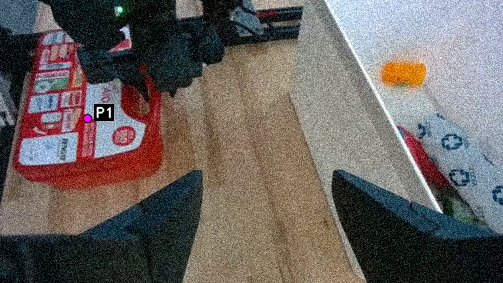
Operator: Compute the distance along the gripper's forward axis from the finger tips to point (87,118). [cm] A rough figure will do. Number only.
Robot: 22
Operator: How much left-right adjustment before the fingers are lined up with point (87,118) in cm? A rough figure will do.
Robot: left by 22
